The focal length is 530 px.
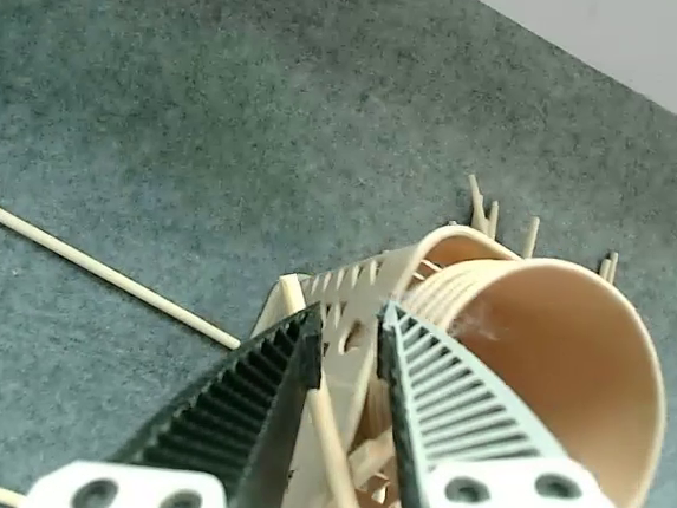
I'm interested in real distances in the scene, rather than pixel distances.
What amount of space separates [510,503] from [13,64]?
11.52 inches

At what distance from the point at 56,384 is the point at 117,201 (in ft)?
0.301

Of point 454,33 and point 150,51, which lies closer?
point 150,51

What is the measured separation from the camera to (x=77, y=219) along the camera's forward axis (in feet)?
0.860

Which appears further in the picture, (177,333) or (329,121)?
(329,121)

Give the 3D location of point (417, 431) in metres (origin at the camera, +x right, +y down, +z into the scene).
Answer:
(0.013, 0.029, 0.089)

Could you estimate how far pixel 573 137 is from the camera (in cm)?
39.4

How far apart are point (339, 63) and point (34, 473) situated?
27.2 centimetres

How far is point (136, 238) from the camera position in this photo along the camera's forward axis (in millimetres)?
271

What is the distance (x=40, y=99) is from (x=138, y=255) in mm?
91

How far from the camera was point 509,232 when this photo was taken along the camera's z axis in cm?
36.0

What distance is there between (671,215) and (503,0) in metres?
0.212

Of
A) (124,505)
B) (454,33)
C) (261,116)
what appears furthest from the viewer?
(454,33)

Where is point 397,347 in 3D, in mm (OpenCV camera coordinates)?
(12, 19, 111)

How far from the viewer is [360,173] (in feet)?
1.065

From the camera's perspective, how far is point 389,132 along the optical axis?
0.336m

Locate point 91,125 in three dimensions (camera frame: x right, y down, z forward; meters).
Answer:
(-0.126, -0.065, 0.271)

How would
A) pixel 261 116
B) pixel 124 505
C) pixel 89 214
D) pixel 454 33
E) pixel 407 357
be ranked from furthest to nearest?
pixel 454 33, pixel 261 116, pixel 89 214, pixel 407 357, pixel 124 505

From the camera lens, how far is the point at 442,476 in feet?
0.252

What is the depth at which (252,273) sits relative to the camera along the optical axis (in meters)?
0.291

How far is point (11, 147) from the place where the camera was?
0.840ft

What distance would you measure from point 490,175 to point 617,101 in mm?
144
